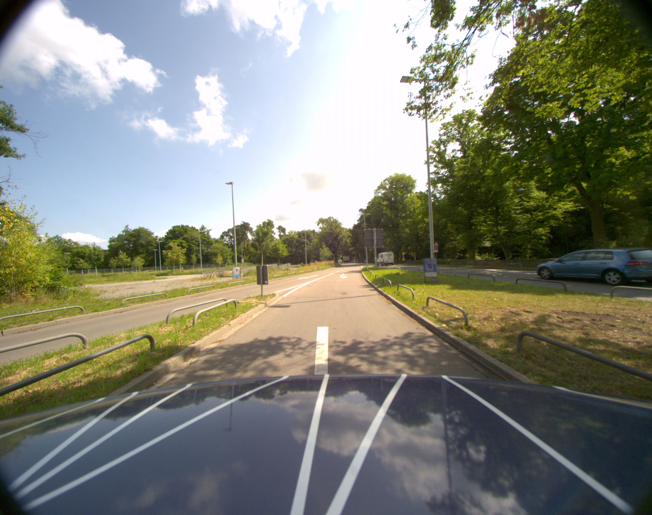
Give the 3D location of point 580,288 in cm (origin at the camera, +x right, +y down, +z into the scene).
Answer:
(1035, 117, 935)

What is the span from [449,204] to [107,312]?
102 ft

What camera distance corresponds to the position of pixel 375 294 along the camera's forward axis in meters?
10.4

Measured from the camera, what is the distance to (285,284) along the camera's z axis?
16565 mm

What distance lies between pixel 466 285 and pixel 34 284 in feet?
66.3

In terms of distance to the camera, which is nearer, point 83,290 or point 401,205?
point 83,290

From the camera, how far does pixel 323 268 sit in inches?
1521

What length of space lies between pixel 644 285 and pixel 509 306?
645cm

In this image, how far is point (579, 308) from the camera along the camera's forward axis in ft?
18.4

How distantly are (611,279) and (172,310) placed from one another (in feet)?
56.2

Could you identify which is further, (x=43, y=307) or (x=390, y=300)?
(x=43, y=307)

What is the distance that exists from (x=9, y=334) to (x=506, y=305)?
13.6 meters

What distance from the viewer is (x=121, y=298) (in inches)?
500

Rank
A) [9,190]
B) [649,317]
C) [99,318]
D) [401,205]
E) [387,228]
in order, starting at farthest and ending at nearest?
[387,228] → [401,205] → [9,190] → [99,318] → [649,317]

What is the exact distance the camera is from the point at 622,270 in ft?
28.1

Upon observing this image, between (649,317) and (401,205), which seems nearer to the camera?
(649,317)

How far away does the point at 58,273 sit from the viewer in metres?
12.4

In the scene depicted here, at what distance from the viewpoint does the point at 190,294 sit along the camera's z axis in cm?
1255

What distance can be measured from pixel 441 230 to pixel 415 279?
29.4 meters

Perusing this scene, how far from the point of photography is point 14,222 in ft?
40.2

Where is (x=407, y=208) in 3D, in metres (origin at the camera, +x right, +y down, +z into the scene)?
(19.37, -12.52, 55.14)

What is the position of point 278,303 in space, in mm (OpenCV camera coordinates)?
(-1924, 1680, 8935)

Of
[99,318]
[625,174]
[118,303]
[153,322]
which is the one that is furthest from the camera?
[625,174]
